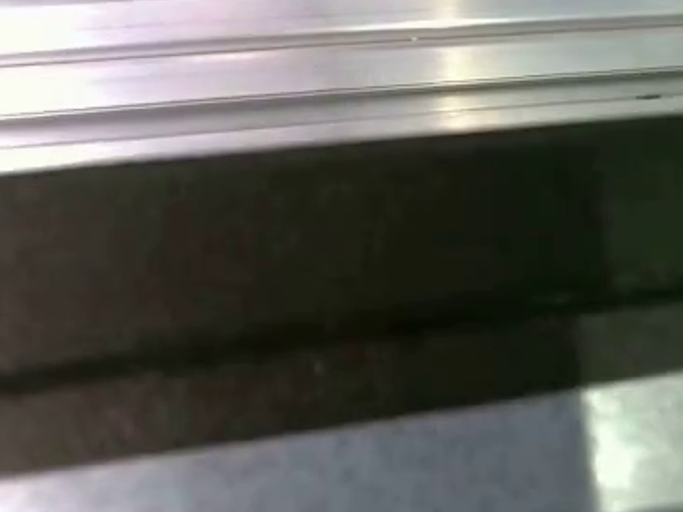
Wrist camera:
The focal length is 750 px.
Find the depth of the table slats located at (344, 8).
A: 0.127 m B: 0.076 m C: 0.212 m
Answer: C
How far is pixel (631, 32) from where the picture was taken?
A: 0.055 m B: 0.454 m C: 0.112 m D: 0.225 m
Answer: D
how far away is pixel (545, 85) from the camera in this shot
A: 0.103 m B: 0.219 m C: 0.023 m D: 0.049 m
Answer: B
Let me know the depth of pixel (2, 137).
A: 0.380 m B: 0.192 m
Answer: B
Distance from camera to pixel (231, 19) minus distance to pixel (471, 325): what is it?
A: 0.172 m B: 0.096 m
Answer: A
